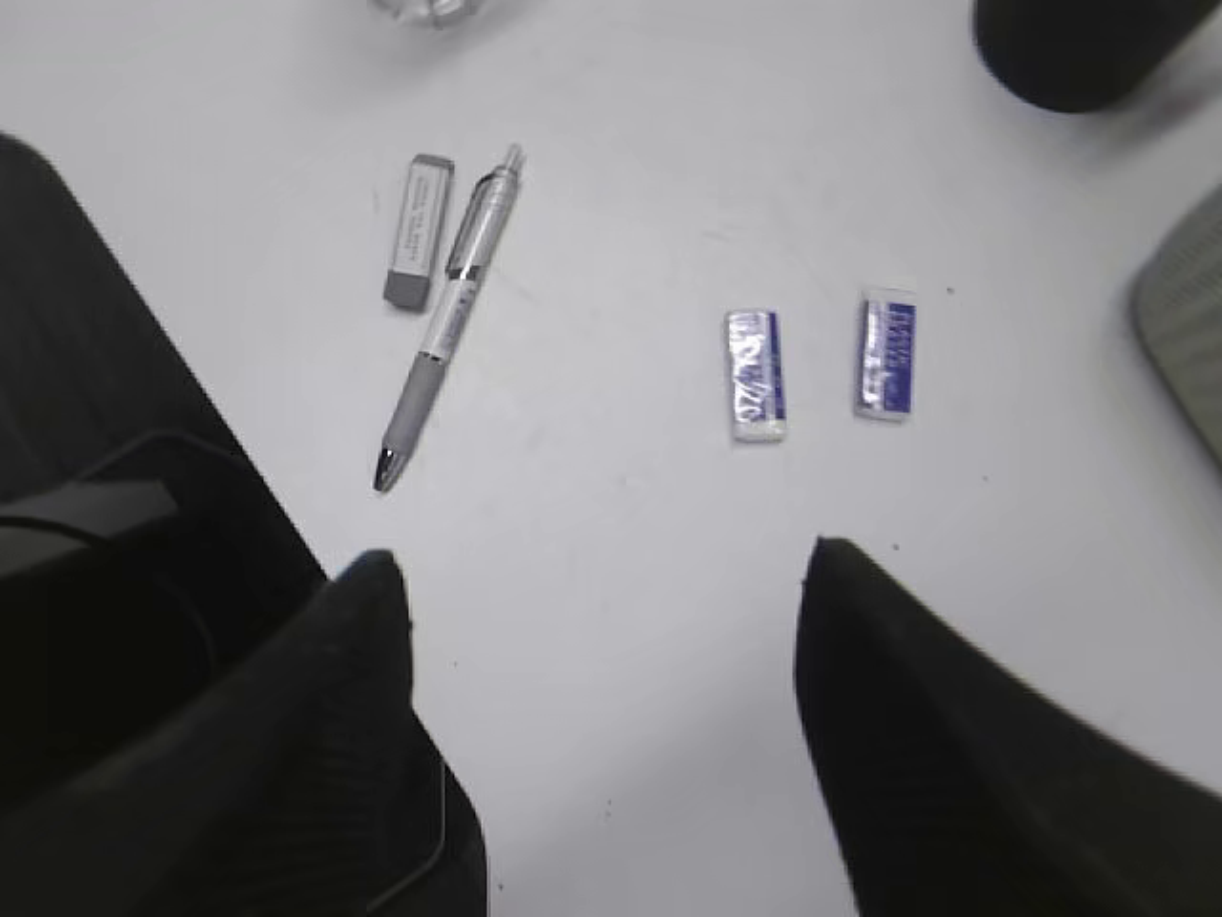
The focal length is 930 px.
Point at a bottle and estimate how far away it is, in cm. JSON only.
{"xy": [1066, 56], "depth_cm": 36.0}
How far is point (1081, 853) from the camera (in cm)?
6.0
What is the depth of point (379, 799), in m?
0.11
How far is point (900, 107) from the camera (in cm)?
38.3
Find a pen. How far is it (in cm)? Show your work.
Location: (493, 195)
Edges: (378, 490), (513, 146)
Apparent size = √((513 - 378)² + (490 - 146)²) = 370 px
Real size ≈ 14.5 cm
Distance from the camera = focal length × real size / apparent size = 930 × 14.5 / 370 = 36.4 cm
